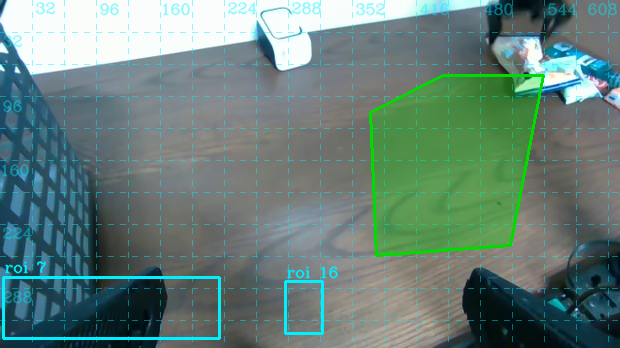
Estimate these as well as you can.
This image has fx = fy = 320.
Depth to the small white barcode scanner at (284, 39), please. 647 mm.
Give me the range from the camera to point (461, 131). 600 mm.
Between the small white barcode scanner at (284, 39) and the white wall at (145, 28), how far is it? 292 mm.
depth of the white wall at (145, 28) 651 mm.
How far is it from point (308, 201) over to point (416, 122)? 283 mm.
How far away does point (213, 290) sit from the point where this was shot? 385 mm.
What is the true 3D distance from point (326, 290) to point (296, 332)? 62 mm.
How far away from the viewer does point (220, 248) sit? 422 mm.
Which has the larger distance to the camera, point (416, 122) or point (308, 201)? Point (416, 122).
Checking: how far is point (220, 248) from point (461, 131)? 481 mm.
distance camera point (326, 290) 396 mm.
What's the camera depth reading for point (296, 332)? 364 mm.
